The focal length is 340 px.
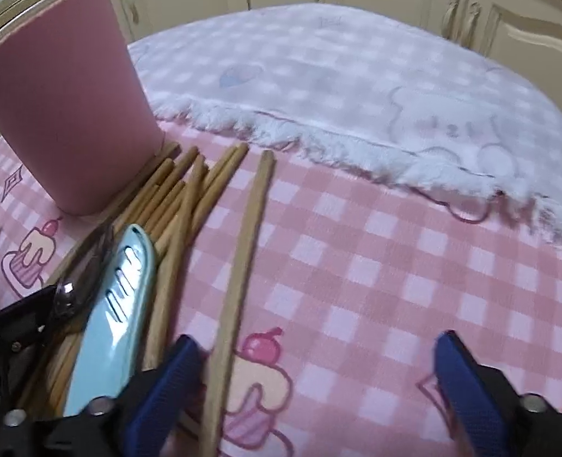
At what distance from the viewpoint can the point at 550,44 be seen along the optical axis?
36.1cm

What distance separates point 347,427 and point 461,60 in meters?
0.265

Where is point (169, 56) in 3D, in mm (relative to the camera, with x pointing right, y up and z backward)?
(-101, 150, -257)

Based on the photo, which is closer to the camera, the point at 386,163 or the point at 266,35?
the point at 386,163

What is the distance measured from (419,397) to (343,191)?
9.7cm

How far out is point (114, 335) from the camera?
0.116m

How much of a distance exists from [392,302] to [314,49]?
7.92 inches

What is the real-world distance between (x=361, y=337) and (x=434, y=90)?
0.552ft

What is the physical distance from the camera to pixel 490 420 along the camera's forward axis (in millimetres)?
63

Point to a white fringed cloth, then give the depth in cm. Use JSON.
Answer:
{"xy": [370, 90], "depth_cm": 19.6}

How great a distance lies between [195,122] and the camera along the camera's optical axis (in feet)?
0.643

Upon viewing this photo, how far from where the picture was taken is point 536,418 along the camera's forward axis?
0.176ft

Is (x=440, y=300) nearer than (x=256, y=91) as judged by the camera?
Yes

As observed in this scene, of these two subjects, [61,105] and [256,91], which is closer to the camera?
[61,105]

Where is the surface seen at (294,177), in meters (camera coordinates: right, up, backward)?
(0.006, 0.025, -0.165)

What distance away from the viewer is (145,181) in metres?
0.173

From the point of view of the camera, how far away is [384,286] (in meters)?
0.129

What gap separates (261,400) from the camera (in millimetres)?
110
